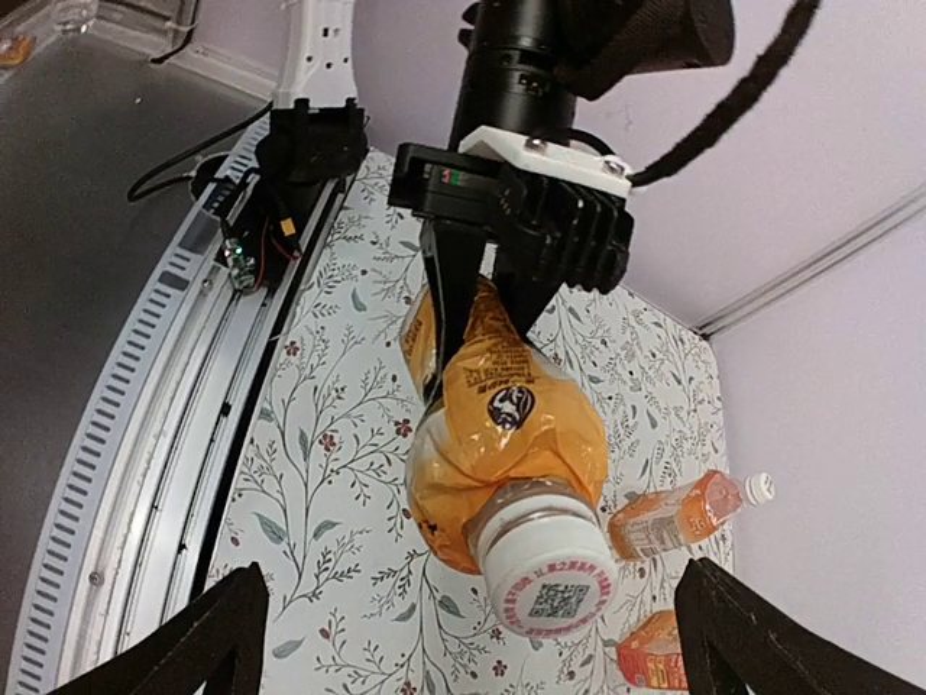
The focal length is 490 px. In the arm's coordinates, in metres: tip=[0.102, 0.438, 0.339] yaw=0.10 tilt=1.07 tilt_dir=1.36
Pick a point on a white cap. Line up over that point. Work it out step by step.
White cap: at (547, 571)
Going straight down, the gripper lands at: (471, 597)
Gap right in the image: about 0.011 m
Gap up in the image: about 0.005 m
Image right, in the arm's axes = (cos(yaw), sin(yaw)) = (cos(0.10), sin(0.10)) = (0.995, 0.100)
Image up, in the arm's axes = (-sin(yaw), cos(yaw)) = (-0.100, 0.995)
Move = gap right * image right + gap up * image up = 0.011 * (0.995, 0.100) + 0.005 * (-0.100, 0.995) = (0.010, 0.006) m
New position = tip + move = (0.102, 0.438) + (0.010, 0.006) = (0.112, 0.444) m
Distance to move = sqrt(0.010^2 + 0.006^2) = 0.012 m
Lined up to begin with (within 0.02 m)? 0.012 < 0.02, so yes
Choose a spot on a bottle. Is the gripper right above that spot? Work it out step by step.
Bottle: at (660, 521)
Going straight down, the gripper lands at: (471, 597)
Gap right in the image: about 0.359 m
Gap up in the image: about 0.078 m
Image right, in the arm's axes = (cos(yaw), sin(yaw)) = (cos(0.10), sin(0.10)) = (0.995, 0.100)
Image up, in the arm's axes = (-sin(yaw), cos(yaw)) = (-0.100, 0.995)
Move = gap right * image right + gap up * image up = 0.359 * (0.995, 0.100) + 0.078 * (-0.100, 0.995) = (0.349, 0.114) m
New position = tip + move = (0.102, 0.438) + (0.349, 0.114) = (0.451, 0.552) m
Distance to move = sqrt(0.349^2 + 0.114^2) = 0.367 m
Lined up (within 0.02 m)? 0.367 >= 0.02, so no
